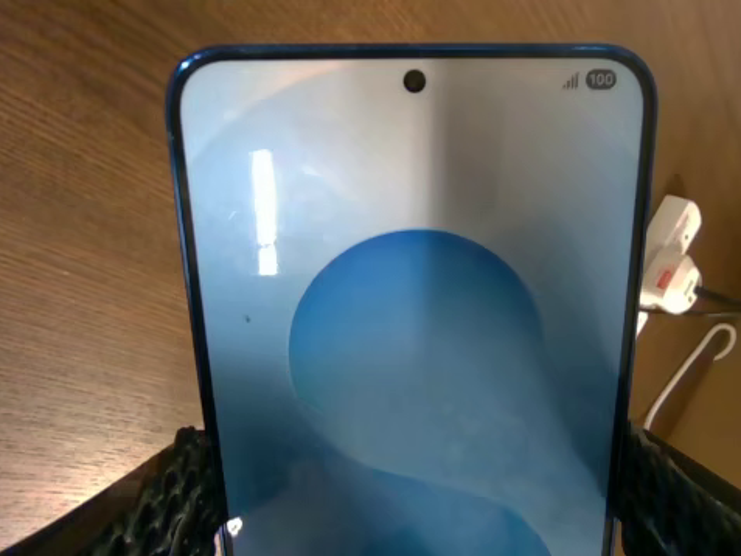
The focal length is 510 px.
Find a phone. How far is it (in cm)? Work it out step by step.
Location: (413, 179)
Edge pixels: (190, 302), (636, 302)
Span in pixels = 636 − 190 = 446 px
Physical span ≈ 7.6 cm
Depth = focal length × physical span ÷ span in pixels = 510 × 7.6 ÷ 446 = 8.7 cm
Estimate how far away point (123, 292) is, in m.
0.215
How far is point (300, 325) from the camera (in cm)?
8.5
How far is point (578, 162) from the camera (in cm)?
8.1
